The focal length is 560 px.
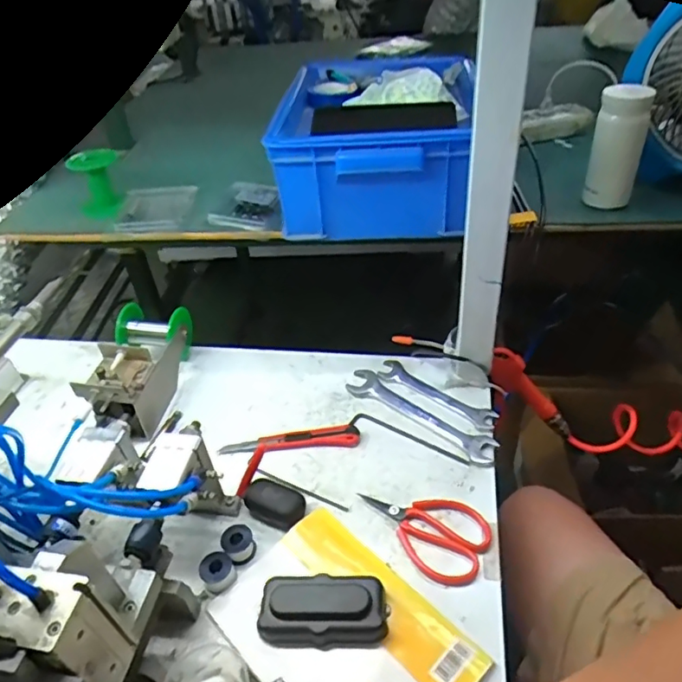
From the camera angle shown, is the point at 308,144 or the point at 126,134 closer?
the point at 308,144

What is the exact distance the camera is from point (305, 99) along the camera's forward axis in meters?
0.75

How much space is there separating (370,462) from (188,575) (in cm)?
21.2

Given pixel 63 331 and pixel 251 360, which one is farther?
pixel 63 331

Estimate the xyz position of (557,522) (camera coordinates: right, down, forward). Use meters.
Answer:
(0.249, 0.208, 0.641)

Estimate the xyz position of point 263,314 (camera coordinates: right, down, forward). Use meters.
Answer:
(-0.248, -0.084, 1.784)

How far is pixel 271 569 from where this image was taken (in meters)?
0.51

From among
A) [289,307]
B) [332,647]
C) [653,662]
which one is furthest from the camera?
[289,307]

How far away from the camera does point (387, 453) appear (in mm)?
608

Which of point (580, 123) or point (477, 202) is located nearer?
point (477, 202)

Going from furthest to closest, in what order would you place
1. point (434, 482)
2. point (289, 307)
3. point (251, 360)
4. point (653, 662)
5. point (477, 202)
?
point (289, 307)
point (251, 360)
point (434, 482)
point (477, 202)
point (653, 662)

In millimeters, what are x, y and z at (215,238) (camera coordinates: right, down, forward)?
(-158, -130, 705)

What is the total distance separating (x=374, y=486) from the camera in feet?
1.91

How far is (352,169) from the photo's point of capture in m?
0.61

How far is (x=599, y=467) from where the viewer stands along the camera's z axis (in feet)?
3.68

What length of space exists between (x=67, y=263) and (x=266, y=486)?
5.532 feet

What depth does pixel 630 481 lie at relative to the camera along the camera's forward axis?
113.7 centimetres

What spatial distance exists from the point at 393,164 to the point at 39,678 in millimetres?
525

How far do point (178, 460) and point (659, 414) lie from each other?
0.92 m

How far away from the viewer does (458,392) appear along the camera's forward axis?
66.4cm

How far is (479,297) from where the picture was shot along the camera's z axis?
595 millimetres

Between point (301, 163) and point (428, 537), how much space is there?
41.4cm

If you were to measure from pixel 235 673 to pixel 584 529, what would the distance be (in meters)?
0.41
